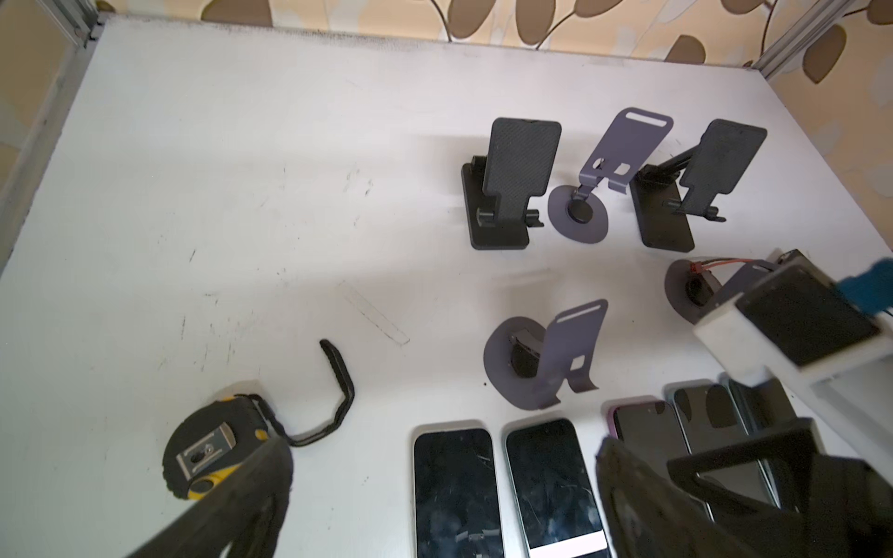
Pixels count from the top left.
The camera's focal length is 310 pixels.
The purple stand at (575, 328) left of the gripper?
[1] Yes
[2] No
2
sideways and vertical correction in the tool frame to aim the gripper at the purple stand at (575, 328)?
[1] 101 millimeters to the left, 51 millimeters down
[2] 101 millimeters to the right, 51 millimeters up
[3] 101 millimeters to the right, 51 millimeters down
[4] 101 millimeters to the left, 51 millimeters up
3
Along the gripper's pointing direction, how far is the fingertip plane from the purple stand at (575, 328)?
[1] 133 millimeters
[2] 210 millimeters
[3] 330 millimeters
1
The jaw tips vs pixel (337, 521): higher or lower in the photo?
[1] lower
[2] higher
2
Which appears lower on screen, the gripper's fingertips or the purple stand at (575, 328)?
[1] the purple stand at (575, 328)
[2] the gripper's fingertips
2
